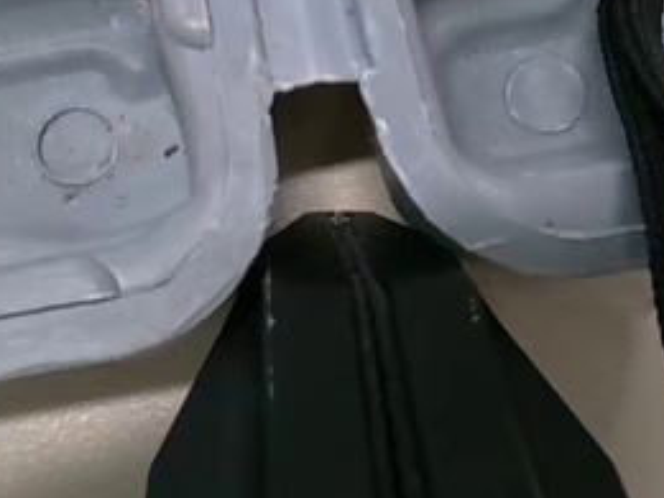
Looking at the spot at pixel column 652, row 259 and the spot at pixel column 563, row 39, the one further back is the spot at pixel column 563, row 39.
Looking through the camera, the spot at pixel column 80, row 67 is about 10.3 cm away.
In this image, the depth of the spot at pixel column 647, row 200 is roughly 8.6 cm.
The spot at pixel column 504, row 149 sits 10.4 cm from the camera.
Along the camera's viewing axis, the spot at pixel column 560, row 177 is 8.8 cm out.
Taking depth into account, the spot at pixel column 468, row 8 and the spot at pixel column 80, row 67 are 4.2 cm apart.
